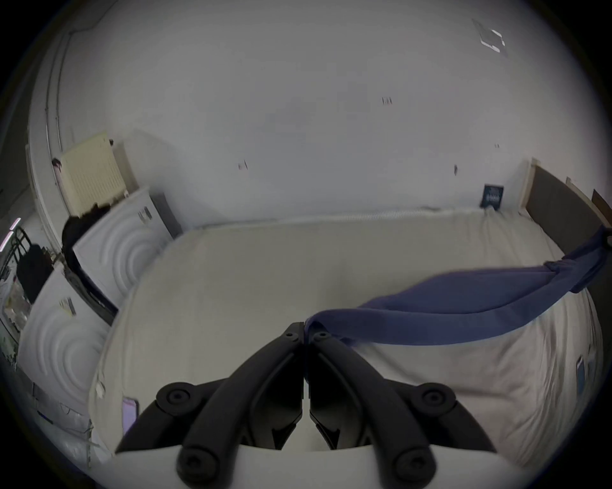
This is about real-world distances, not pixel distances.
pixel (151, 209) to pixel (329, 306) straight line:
109.8 cm
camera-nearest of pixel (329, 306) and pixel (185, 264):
pixel (329, 306)
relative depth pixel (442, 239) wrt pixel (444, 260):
6.3 cm
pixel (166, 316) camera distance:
40.3 cm
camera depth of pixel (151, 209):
79.3 cm
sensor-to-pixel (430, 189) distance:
72.1 cm
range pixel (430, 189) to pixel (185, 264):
112.8 cm
